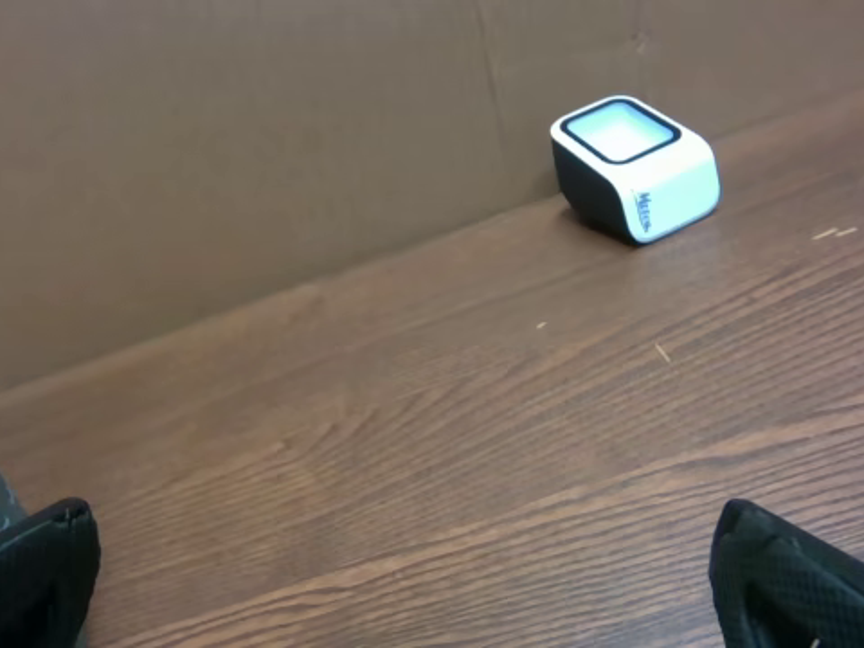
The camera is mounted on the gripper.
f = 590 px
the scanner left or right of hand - right
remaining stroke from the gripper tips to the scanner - 394 mm
